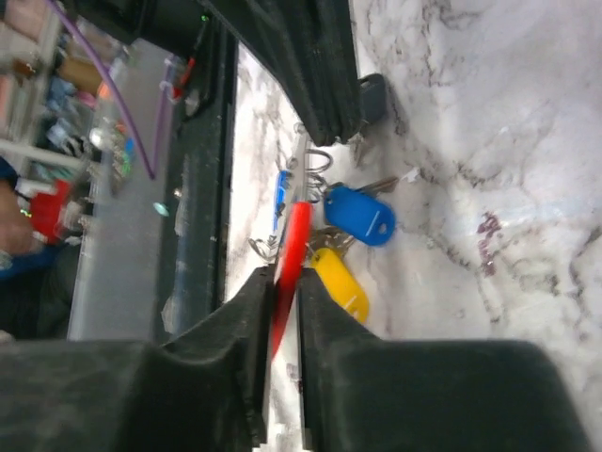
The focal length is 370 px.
please estimate depth for the blue tag @ (360, 216)
I need it in cm. Leave out the unit.

18.4

Before I go further, how long is the blue tag @ (360, 216)? I need it in cm. Leave out the unit.

4.1

I'm about to grab the blue tag @ (360, 216). How wide is it? I need it in cm. Leave out the unit.

2.0

